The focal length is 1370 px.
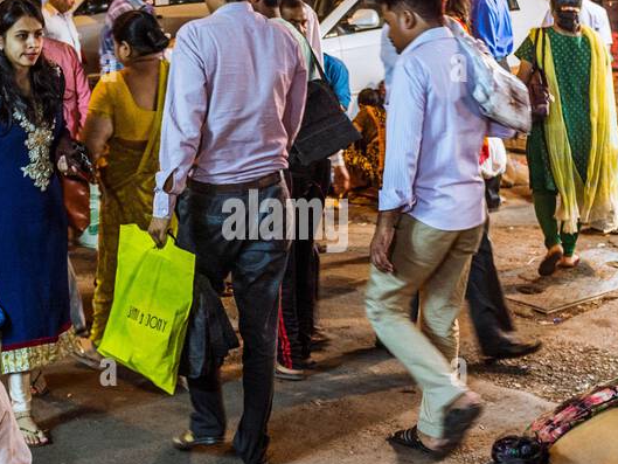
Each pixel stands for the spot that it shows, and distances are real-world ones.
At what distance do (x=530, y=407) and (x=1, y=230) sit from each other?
280cm

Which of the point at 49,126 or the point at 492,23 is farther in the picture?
the point at 492,23

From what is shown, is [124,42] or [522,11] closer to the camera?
[124,42]

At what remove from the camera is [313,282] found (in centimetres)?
772

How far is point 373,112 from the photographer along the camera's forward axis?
36.9ft

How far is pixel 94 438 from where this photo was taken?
22.1 ft

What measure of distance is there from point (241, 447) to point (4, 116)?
188cm

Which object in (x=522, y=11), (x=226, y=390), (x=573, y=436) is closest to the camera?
(x=573, y=436)

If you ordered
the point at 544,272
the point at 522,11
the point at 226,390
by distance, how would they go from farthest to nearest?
the point at 522,11 > the point at 544,272 > the point at 226,390

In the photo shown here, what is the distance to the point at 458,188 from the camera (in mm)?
6206

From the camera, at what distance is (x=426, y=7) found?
6.17m

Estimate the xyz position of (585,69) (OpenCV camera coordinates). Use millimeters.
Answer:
(1785, -1045, 8923)

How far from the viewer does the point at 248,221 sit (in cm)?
616

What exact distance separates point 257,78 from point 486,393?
220cm

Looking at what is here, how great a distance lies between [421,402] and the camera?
689 cm

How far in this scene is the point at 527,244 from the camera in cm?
1027

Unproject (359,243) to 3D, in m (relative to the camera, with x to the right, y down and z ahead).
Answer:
(0.39, 0.09, 10.59)

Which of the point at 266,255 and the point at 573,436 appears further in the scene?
the point at 266,255

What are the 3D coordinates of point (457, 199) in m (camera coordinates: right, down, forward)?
(0.67, -0.15, 6.20)

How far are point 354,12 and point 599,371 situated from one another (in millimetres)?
6216

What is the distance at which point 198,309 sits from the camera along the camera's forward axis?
20.5 ft

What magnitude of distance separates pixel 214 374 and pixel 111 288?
100 centimetres

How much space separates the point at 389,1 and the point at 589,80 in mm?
3061
